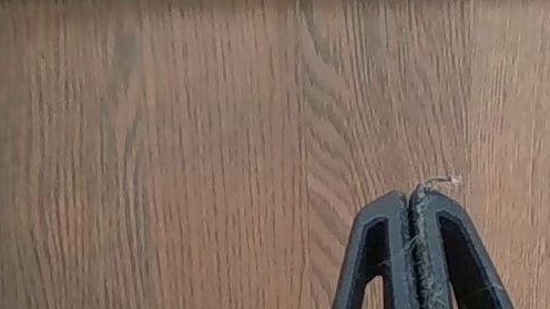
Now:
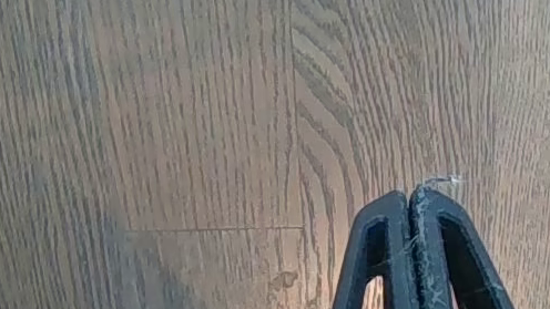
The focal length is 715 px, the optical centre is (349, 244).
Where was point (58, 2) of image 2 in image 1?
[126, 153]
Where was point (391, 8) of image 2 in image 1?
[385, 157]
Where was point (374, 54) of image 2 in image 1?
[372, 192]
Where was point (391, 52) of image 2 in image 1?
[386, 191]
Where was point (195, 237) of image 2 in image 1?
out of view
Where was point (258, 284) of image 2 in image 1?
out of view
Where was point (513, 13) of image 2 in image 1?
[480, 161]
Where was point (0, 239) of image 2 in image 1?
out of view
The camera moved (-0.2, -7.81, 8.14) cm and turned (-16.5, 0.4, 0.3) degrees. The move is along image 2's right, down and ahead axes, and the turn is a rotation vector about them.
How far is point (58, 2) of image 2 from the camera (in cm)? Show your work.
Match in image 1: (126, 153)
Lens distortion: small
Corrected for the turn = (126, 153) rotated by (16.5, -0.4, -0.3) degrees = (100, -70)
Disparity in y = -70 - 2 = -72 px
Pixels from centre = -70 - 244 = -314 px
Depth = (focal length * move down - pixels from centre * move ahead) / disparity = (715 * (-7.81) - (-314) * 8.14) / (-72) = (-5584.15 - (-2555.96)) / (-72) = -3028.19 / (-72) = 42.1 cm
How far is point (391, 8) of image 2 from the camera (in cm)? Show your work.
Match in image 1: (385, 157)
Lens distortion: small
Corrected for the turn = (385, 157) rotated by (16.5, -0.4, -0.3) degrees = (382, -66)
Disparity in y = -66 - 8 = -74 px
Pixels from centre = -66 - 244 = -310 px
Depth = (focal length * move down - pixels from centre * move ahead) / disparity = (715 * (-7.81) - (-310) * 8.14) / (-74) = (-5584.15 - (-2523.4)) / (-74) = -3060.75 / (-74) = 41.4 cm
